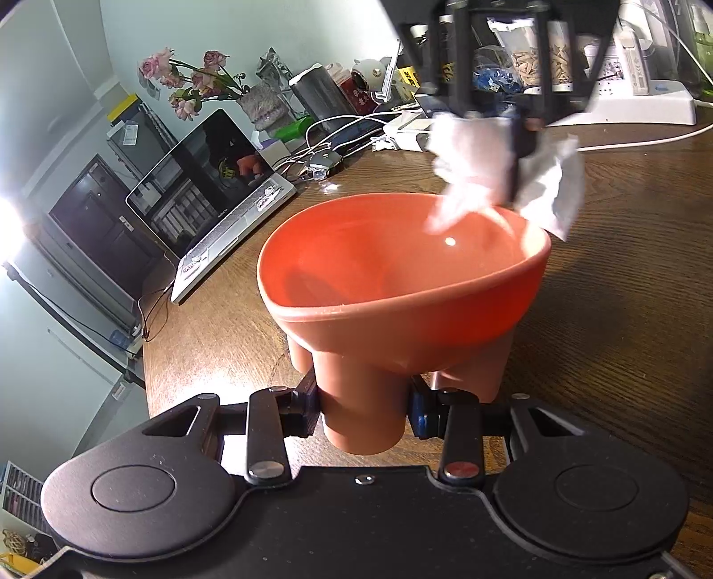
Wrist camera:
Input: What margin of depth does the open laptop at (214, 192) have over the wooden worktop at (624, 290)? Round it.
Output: Roughly 54 cm farther from the camera.
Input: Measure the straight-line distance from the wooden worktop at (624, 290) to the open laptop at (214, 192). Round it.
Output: Approximately 79 cm.
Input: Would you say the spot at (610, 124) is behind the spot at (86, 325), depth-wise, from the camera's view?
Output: no
